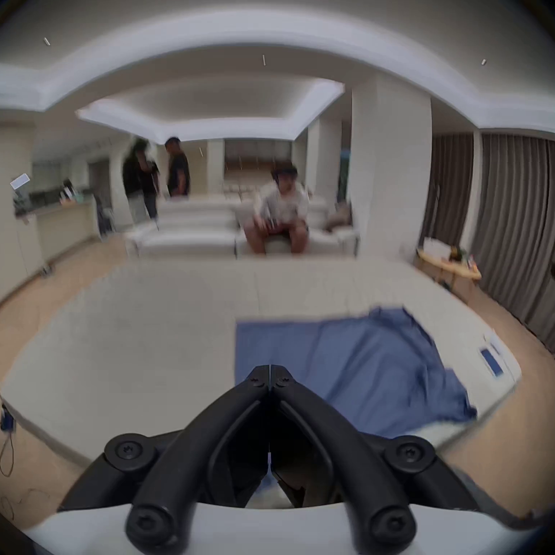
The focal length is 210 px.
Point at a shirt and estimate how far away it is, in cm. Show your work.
Pixel: (276, 207)
Endpoints: (258, 206), (308, 203)
Apparent span = √((308 - 258)² + (206 - 203)²) = 50 px
True span ≈ 48.9 cm
Distance = focal length · true span / apparent span = 210 · 48.9 / 50 = 205.4 cm
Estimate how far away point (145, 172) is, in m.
2.204
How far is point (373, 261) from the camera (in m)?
1.273
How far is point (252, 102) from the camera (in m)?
3.024
